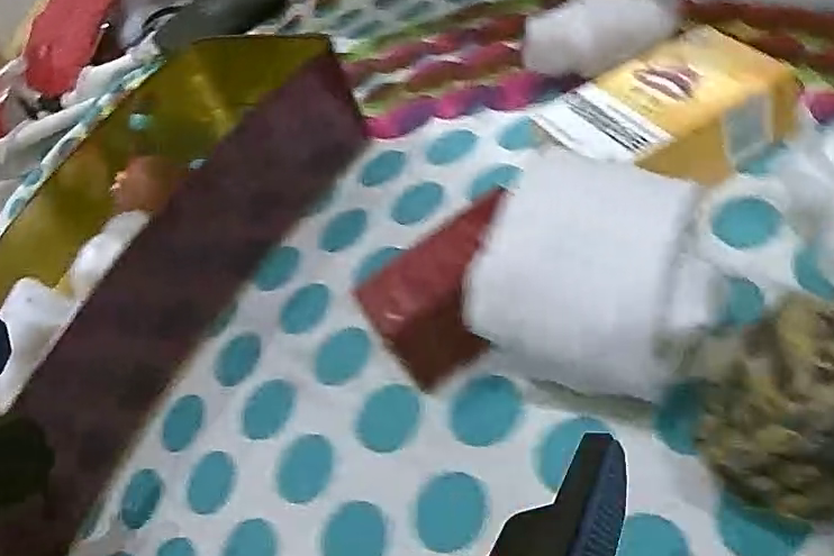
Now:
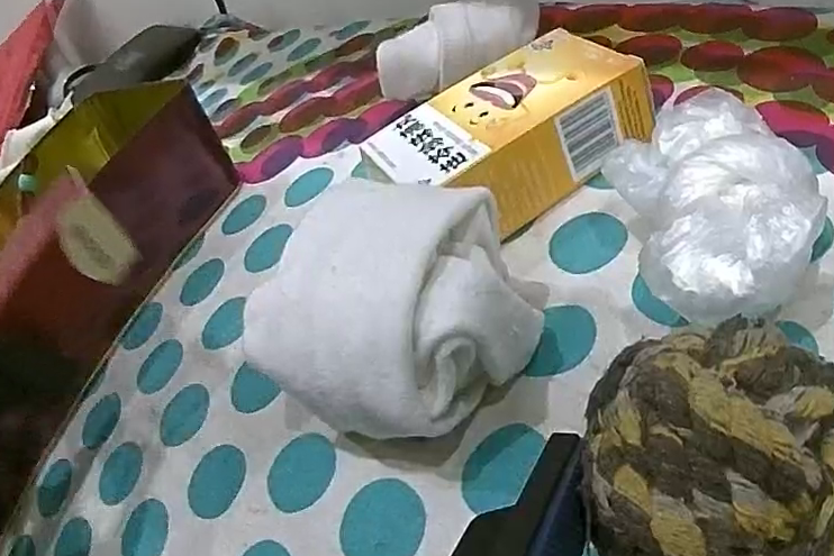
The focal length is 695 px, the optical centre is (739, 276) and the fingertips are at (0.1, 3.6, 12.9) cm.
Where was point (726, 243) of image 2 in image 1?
out of view
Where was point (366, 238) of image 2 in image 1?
[599, 217]
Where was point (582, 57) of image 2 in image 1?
[741, 59]
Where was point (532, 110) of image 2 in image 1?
[702, 103]
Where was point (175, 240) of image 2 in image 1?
[305, 188]
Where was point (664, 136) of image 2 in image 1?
[829, 145]
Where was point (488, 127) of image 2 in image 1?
[662, 114]
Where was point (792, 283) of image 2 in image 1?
out of view
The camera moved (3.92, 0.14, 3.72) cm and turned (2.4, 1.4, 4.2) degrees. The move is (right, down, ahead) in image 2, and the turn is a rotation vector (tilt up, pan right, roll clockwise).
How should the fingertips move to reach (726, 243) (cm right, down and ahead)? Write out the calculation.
Match in image 1: out of view, so can't triangulate
Depth by eye ≈ 14.7 cm
Right of the camera = (x - centre x) * depth / focal length = (726 - 739) * 14.7 / 695 = -0.3 cm
Down from the camera = (y - centre y) * depth / focal length = (243 - 276) * 14.7 / 695 = -0.7 cm
From the fingertips = (right, down, depth) - fingertips = (-0.3, -0.7, 14.7) - (0.1, 3.6, 12.9) = (-0.4, -4.3, 1.8) cm
If I closed now, would that point be between the fingertips? no
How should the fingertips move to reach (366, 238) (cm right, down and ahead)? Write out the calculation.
Match in image 1: (599, 217)
Lens distortion: too large to triangulate
Depth by eye ≈ 13.6 cm
Right of the camera ≈ -8.1 cm
Down from the camera ≈ -0.8 cm
From the fingertips = (right, down, depth) - fingertips = (-8.1, -0.8, 13.6) - (0.1, 3.6, 12.9) = (-8.2, -4.4, 0.7) cm
If I closed now, would that point be between the fingertips? no
